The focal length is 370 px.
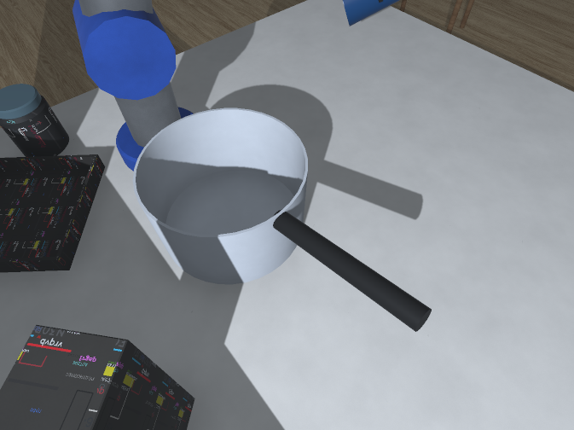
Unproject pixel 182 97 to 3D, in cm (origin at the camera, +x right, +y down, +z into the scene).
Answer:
(-19.5, -21.7, 68.1)

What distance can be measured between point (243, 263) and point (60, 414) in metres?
0.238

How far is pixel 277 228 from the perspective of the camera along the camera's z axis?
383 mm

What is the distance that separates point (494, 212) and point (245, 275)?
0.356 metres

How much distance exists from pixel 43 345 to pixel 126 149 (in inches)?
15.19

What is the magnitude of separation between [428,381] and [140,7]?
51.4 cm

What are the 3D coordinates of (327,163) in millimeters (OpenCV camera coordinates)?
(62, -81, 581)

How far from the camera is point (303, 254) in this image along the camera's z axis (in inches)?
19.15

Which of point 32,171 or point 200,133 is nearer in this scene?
point 200,133

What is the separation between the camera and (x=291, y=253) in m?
0.486

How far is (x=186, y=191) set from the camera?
54.5 centimetres

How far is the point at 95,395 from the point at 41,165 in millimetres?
485

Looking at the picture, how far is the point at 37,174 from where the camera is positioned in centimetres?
56.9

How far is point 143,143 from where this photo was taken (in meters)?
0.549

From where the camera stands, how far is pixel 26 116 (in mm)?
527

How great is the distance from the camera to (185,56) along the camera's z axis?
2.493 ft

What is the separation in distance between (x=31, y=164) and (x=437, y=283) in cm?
61.0

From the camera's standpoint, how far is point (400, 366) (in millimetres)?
406

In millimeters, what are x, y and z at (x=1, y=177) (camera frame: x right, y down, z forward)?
(-442, -57, 565)
